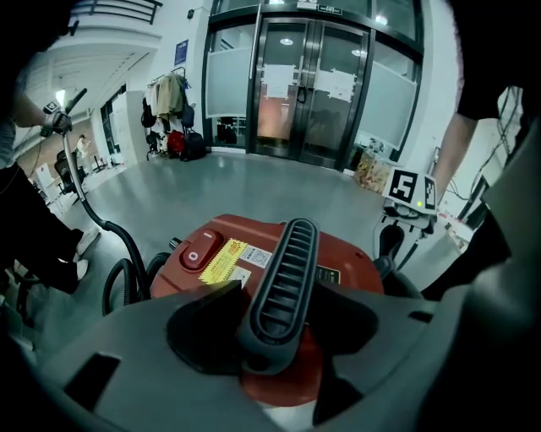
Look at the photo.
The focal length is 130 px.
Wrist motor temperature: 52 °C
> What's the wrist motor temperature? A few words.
52 °C
> Next, the distance between the red switch at (193, 256) and the point at (315, 141). Use feet. Use a full sentence.
The distance from the red switch at (193, 256) to the point at (315, 141) is 7.5 feet.
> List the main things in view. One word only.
Vacuum
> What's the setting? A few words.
Indoor space with grey floor
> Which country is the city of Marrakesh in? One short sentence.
Marrakesh is in Morocco.
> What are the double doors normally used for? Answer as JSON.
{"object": "double doors", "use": "entering and leaving"}
